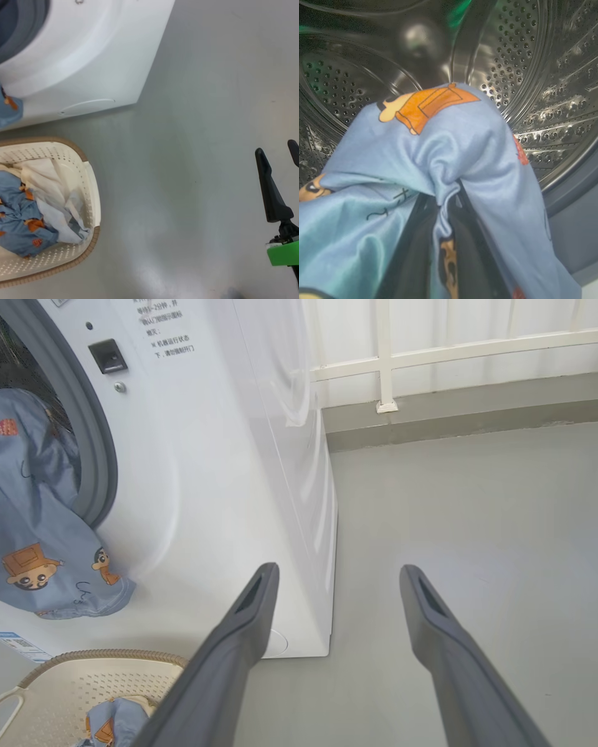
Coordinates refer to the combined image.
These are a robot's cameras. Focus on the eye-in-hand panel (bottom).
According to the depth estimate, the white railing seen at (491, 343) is 81 centimeters from the camera.
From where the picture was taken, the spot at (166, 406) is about 24 centimeters away.
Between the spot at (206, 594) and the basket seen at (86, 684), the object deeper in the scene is the basket seen at (86, 684).
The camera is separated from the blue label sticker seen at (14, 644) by 55 centimeters.
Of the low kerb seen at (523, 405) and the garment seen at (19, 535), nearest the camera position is the garment.
